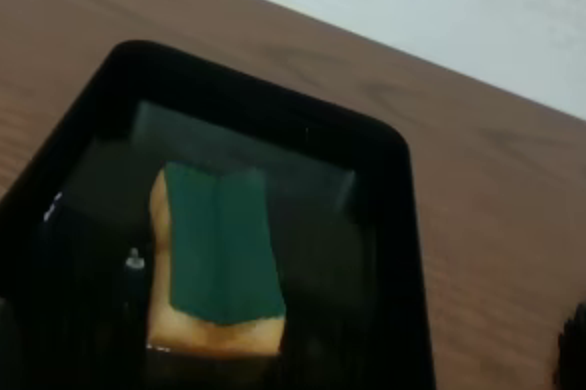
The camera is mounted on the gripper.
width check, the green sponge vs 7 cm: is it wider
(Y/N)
N

